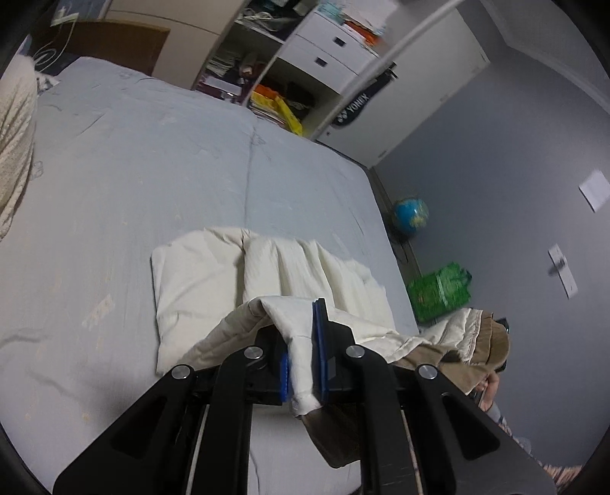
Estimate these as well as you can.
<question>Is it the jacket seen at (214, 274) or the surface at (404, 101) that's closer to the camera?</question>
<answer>Pretty sure it's the jacket seen at (214, 274).</answer>
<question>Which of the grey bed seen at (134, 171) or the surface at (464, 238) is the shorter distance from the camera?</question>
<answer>The closer one is the grey bed seen at (134, 171).</answer>
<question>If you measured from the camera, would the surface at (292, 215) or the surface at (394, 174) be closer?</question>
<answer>The surface at (292, 215) is closer to the camera.</answer>
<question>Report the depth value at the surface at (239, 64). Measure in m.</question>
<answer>I'd estimate 1.24 meters.</answer>
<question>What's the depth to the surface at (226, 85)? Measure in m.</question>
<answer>I'd estimate 1.27 meters.</answer>
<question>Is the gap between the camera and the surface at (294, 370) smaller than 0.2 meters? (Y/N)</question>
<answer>Y</answer>
